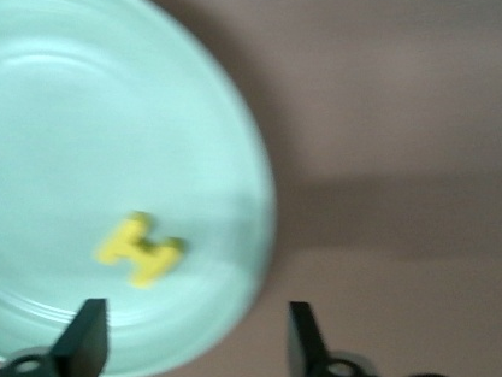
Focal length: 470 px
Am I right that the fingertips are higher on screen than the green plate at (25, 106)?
no
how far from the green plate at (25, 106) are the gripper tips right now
about 0.122m
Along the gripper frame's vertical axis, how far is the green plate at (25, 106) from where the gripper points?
up 0.082m
